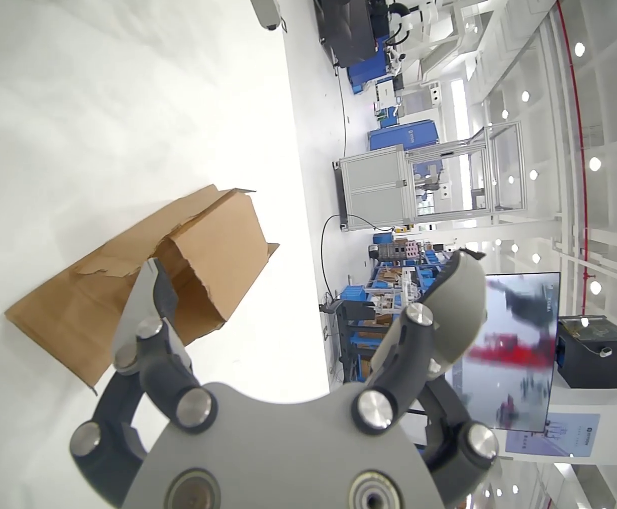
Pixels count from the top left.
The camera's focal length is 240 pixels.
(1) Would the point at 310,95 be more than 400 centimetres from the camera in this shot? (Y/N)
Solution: N
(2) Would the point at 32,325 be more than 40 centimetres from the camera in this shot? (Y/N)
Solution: N
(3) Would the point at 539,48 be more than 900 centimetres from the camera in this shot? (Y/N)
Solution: N
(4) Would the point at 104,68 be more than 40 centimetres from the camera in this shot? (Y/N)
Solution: N
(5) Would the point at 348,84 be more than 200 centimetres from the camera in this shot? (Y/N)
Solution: Y
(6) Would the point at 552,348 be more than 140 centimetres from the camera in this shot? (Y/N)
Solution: Y
